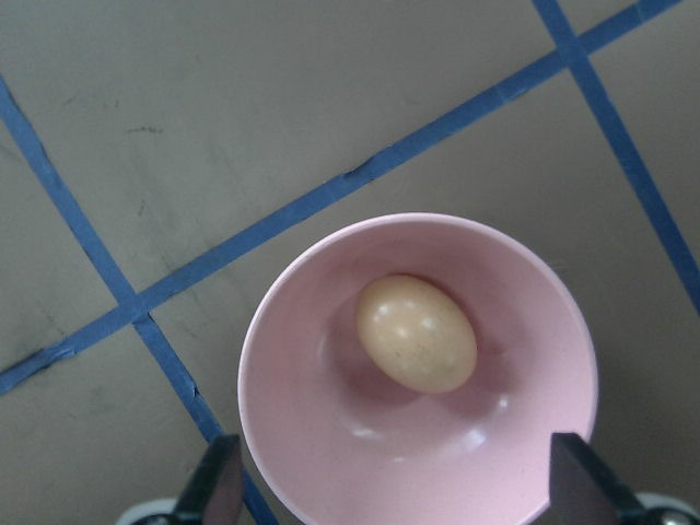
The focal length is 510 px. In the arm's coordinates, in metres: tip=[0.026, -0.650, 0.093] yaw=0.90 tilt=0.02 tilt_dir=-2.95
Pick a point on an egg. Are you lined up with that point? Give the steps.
Egg: at (417, 334)
Going straight down, the gripper lands at: (382, 371)
Error right in the image ≈ 0.013 m
Error up in the image ≈ 0.023 m
Image right, in the arm's axes = (cos(yaw), sin(yaw)) = (cos(0.90), sin(0.90)) = (0.622, 0.783)
Image up, in the arm's axes = (-sin(yaw), cos(yaw)) = (-0.783, 0.622)
Move = error right × image right + error up × image up = 0.013 × (0.622, 0.783) + 0.023 × (-0.783, 0.622) = (-0.010, 0.024) m
New position = tip + move = (0.026, -0.650) + (-0.010, 0.024) = (0.016, -0.626) m
Distance to move = √((-0.010)² + 0.024²) = 0.026 m
Lined up (within 0.02 m)? 0.026 ≥ 0.02, so no
